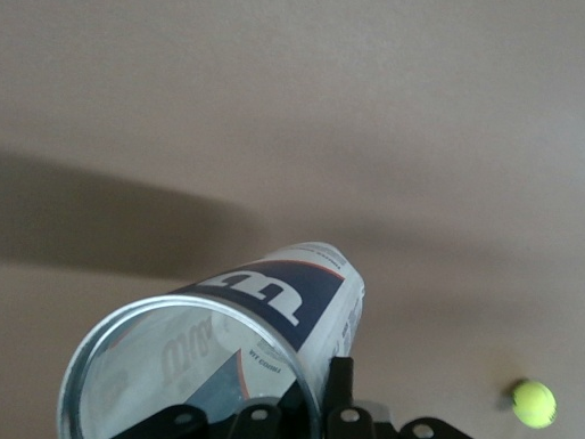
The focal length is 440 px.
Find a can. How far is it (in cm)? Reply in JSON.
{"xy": [228, 341], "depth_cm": 20.2}
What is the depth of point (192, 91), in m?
0.327
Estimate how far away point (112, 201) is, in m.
0.332
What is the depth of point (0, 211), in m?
0.302
